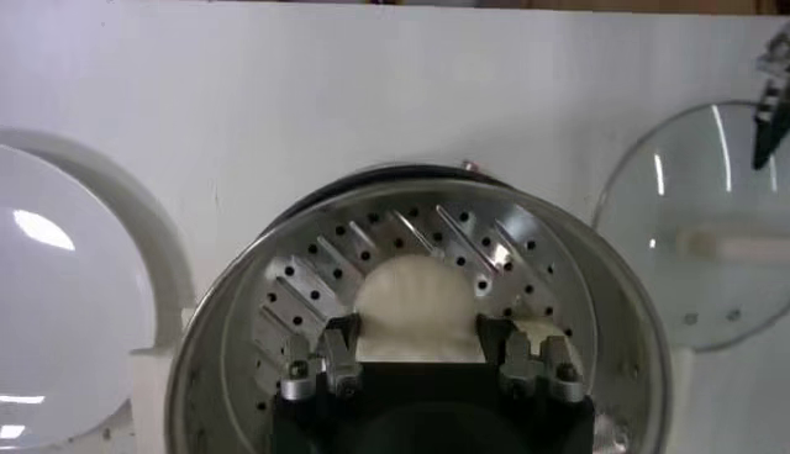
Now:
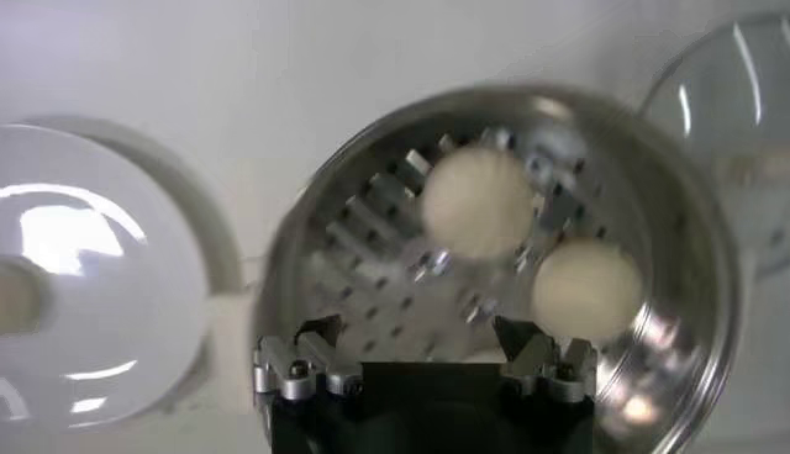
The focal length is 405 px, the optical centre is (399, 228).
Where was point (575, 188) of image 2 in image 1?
[526, 266]
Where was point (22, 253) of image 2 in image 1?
out of view
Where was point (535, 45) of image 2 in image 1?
[511, 103]
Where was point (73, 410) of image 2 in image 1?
out of view
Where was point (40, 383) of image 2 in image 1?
out of view
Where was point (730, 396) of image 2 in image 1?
out of view
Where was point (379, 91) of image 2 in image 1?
[349, 134]
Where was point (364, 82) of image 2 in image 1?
[335, 123]
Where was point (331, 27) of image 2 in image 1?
[306, 65]
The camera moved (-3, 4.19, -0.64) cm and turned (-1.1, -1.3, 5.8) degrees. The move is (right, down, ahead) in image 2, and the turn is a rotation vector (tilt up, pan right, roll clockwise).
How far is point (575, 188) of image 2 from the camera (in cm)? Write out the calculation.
In image 1: (526, 266)
Lens distortion: small
With the camera's turn undone = (526, 266) rotated by (1.1, 1.3, -5.8) degrees = (539, 245)
Shift in y = 245 - 188 = 57 px
Pixels from centre = 245 - 228 = 17 px
Depth = (focal length · move down - pixels from centre · move ahead) / shift = (405 · 4.19 - 17 · (-0.64)) / 57 = (1696.95 - (-10.88)) / 57 = 1707.83 / 57 = 30.0 cm
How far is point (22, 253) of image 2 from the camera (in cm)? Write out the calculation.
In image 1: out of view, so can't triangulate
Depth ≈ 41.0 cm
